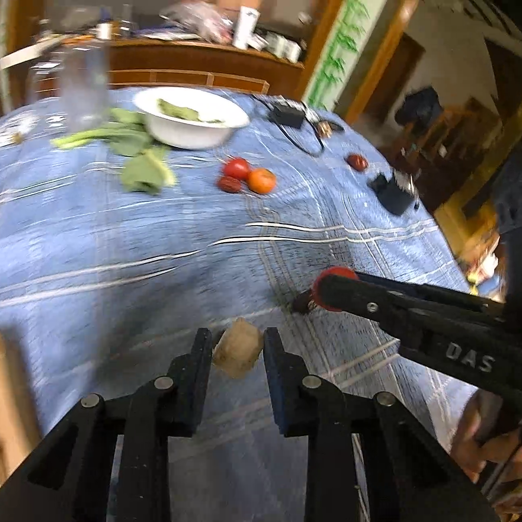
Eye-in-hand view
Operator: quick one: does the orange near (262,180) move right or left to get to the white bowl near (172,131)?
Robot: left
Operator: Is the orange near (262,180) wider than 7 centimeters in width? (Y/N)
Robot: N
